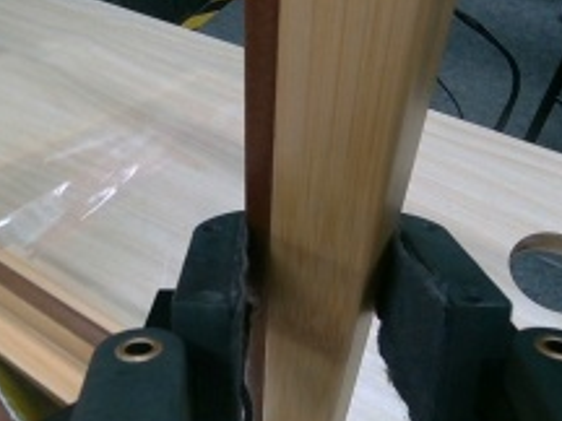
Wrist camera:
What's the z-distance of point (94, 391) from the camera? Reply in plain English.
In this image, the depth of point (94, 391) is roughly 60 mm.

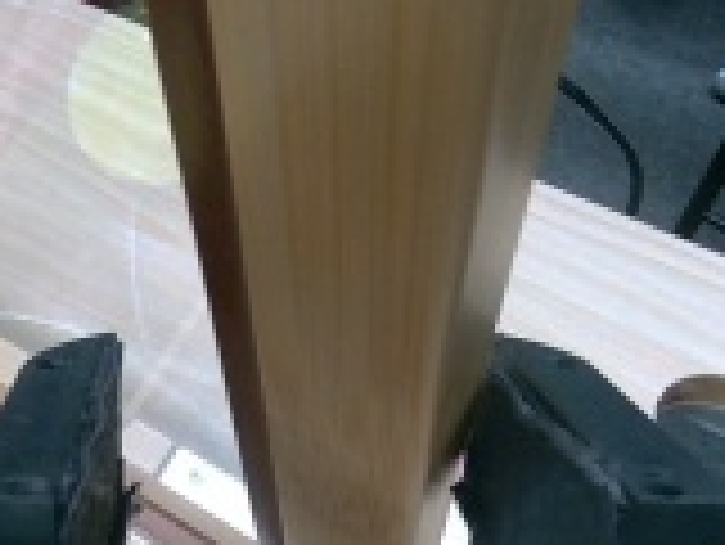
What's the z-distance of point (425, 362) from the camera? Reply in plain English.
In this image, the depth of point (425, 362) is roughly 79 mm.

